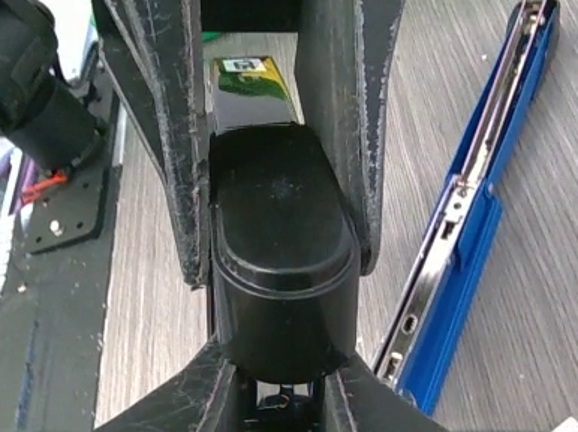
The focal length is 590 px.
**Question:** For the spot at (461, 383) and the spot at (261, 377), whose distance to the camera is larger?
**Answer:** spot at (461, 383)

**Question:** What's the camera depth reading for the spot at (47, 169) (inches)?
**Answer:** 19.1

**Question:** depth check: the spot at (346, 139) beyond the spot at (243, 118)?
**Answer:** no

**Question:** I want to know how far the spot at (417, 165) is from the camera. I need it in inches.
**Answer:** 14.4

